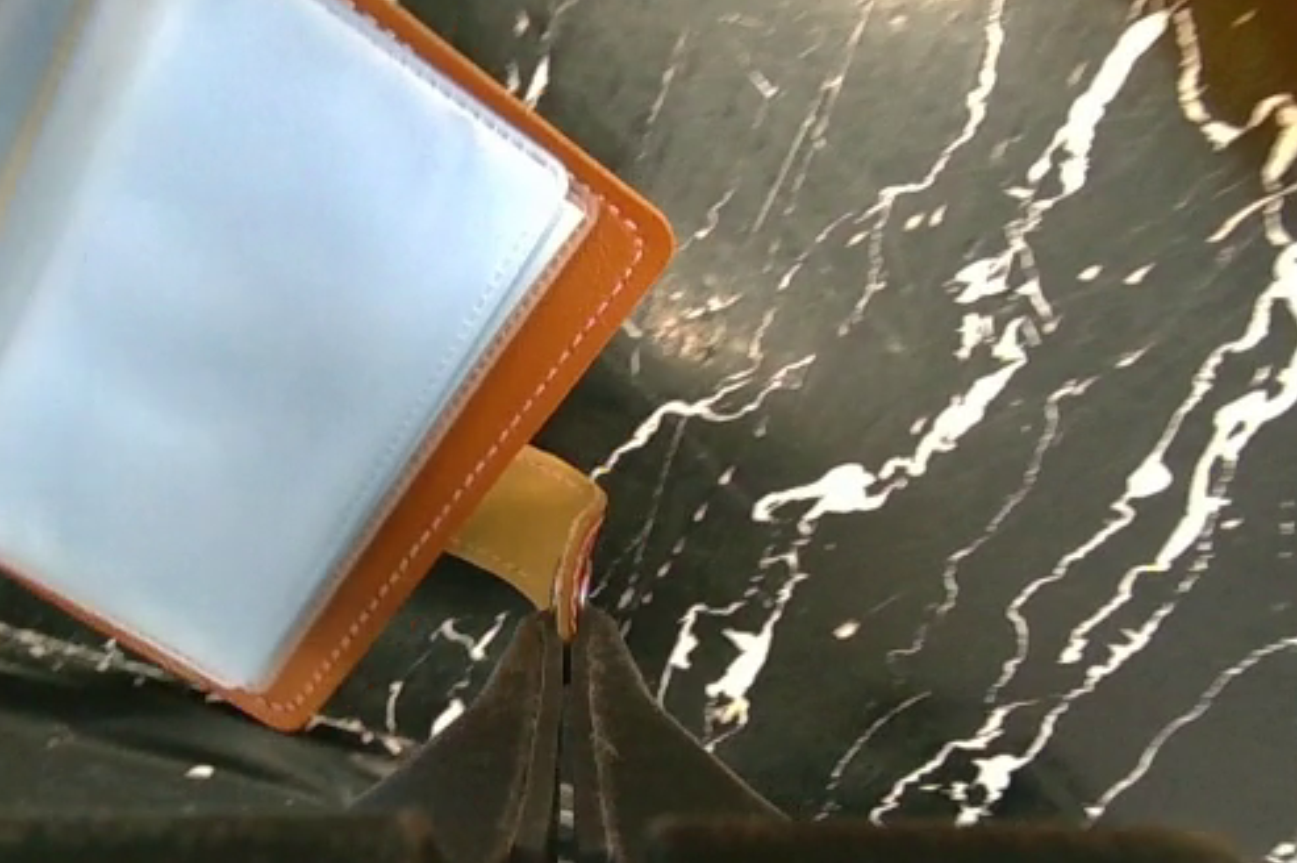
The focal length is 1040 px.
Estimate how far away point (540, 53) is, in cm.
14.1
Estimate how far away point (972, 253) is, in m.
0.161
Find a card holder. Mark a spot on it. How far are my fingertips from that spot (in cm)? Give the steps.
Where the fingertips would meet: at (569, 642), depth ≈ 14.9 cm
Card holder: at (277, 277), depth ≈ 13.3 cm
Ahead = object depth - fingertip depth = 13.3 - 14.9 = -1.6 cm
Right of the fingertips ≈ -3.8 cm
Down from the fingertips ≈ -4.9 cm
Straight-line distance = √(ahead² + right² + down²) = √((-1.6)² + (-3.8)² + (-4.9)²) = 6.4 cm
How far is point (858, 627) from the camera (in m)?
0.194
